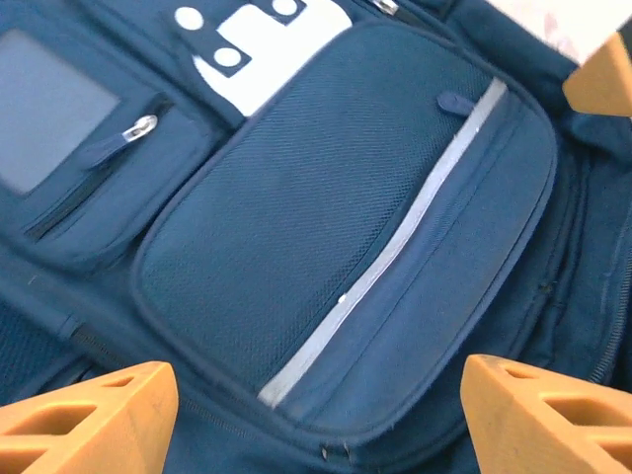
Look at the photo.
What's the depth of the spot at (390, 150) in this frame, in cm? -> 21.6
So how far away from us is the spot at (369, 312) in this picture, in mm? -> 185
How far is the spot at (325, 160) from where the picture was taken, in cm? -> 20.8
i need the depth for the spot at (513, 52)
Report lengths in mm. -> 257
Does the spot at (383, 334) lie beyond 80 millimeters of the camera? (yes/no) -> Yes
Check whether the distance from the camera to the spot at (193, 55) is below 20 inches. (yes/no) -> Yes
